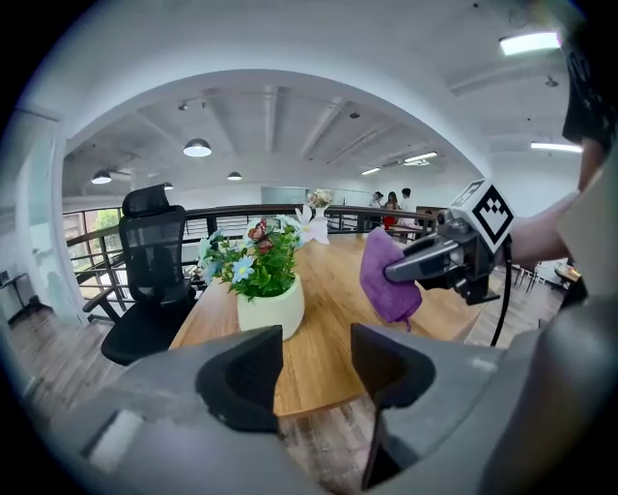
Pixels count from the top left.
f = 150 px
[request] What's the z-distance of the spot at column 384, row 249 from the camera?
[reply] 20.2 cm.
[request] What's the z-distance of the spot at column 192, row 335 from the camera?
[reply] 18.9 cm.
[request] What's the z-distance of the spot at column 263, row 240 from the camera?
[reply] 18.4 cm.
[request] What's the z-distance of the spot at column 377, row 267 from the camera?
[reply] 20.6 cm.
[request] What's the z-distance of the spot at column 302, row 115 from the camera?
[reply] 309.5 cm.
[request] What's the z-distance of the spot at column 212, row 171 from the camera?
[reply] 468.0 cm.
